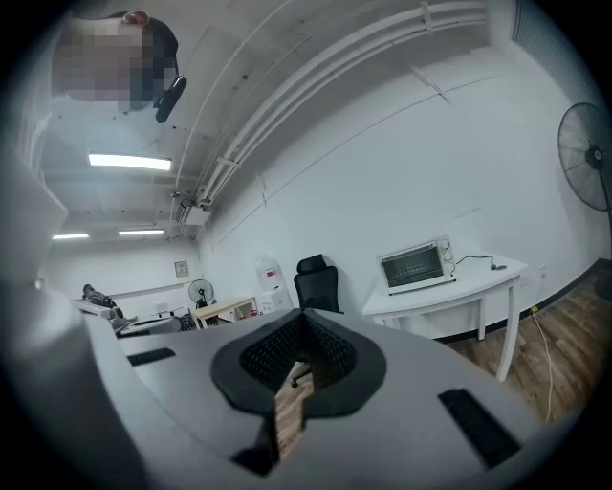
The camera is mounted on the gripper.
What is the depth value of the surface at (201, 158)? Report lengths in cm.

217.6 centimetres

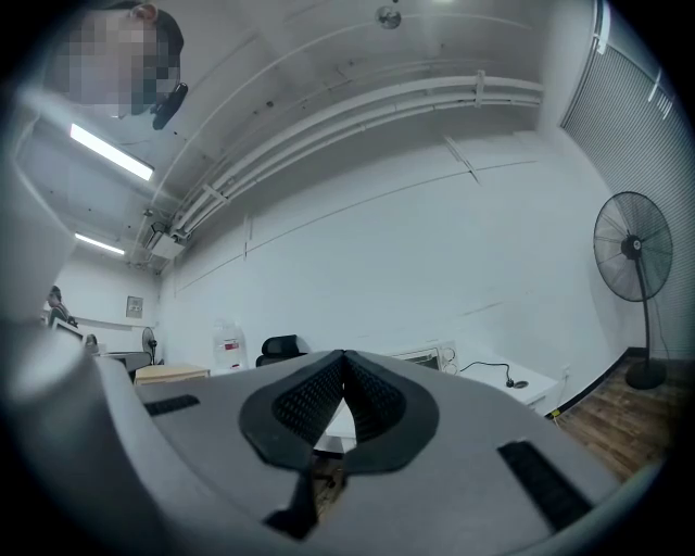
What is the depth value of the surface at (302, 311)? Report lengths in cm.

129.8 centimetres

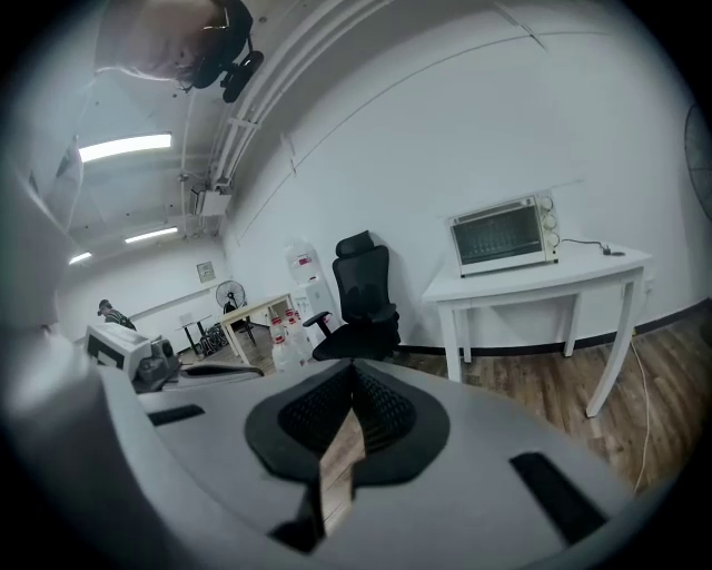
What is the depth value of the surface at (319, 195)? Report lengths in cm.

149.6 centimetres

